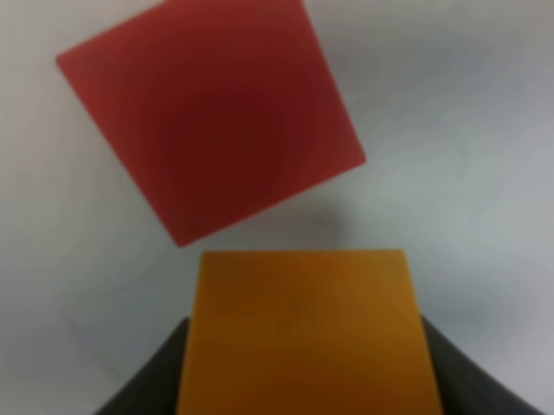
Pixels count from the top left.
[request] Does the point at (357, 221) or the orange cube located at (303, 328) sit farther from the camera?
[reply] The point at (357, 221).
[request] Tell me the distance from the viewpoint to the point at (99, 211). (Unit: centimetres) Round it.
[reply] Roughly 14 centimetres.
[request] Does the point at (28, 57) or the red cube located at (209, 121) sit farther from the camera?
[reply] The point at (28, 57).
[request] The point at (433, 181) and the point at (190, 68): which one is nearer to the camera?
[reply] The point at (190, 68).
[request] Compute the depth of the point at (137, 132) in camera coordinates. (Unit: centimetres) Round it.
[reply] Roughly 10 centimetres.
[request] How far is the orange cube located at (303, 328) from the red cube located at (209, 121)? (Unit: centimetres) Round it.
[reply] Roughly 4 centimetres.
[request] Please report the distance between the lens and the point at (293, 314). (Unit: centimetres) Round it.
[reply] Roughly 10 centimetres.
[request] In three-dimensional space, how far apart are the point at (28, 57) and the point at (137, 132)? (Unit: centimetres) Round it.
[reply] Roughly 4 centimetres.
